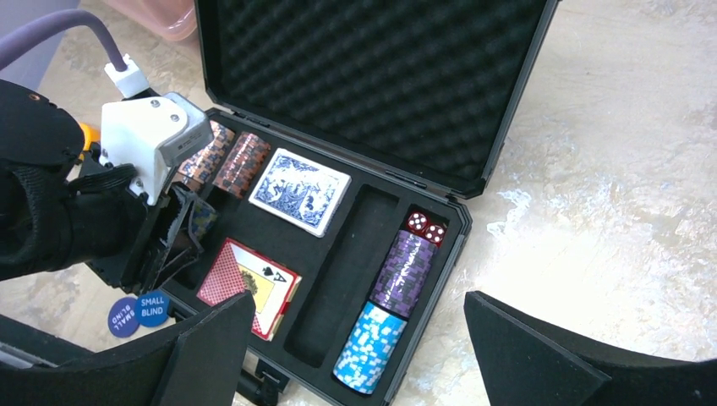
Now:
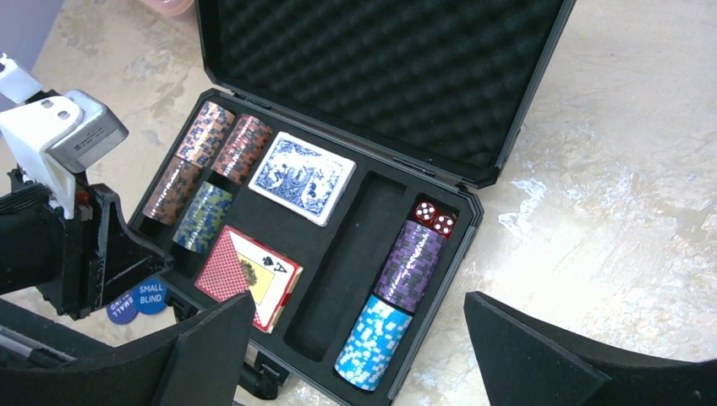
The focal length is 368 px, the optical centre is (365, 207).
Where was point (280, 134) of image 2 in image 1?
[278, 150]
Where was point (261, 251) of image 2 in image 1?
[261, 262]
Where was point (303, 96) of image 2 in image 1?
[300, 115]
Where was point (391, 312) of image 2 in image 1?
[387, 317]
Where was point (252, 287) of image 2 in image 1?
[253, 296]
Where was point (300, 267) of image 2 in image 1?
[299, 277]
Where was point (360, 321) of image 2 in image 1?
[357, 327]
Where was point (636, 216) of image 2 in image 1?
[615, 222]
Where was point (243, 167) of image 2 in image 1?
[244, 181]
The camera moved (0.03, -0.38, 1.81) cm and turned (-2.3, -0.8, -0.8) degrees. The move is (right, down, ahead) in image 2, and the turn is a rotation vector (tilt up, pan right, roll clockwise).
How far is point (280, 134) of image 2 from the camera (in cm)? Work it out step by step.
Match in image 1: (278, 150)
Lens distortion: small
With the camera's turn undone = (278, 150) rotated by (2.3, 0.8, 0.8) degrees = (284, 134)
Disparity in x = 284 − 280 = 4 px, too small to triangulate
Depth ≈ 37.0 cm
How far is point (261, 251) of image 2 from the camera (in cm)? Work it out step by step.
Match in image 1: (261, 262)
Lens distortion: small
With the camera's turn undone = (261, 262) rotated by (2.3, 0.8, 0.8) degrees = (266, 245)
Disparity in y = 245 − 251 = -6 px, too small to triangulate
Depth ≈ 34.0 cm
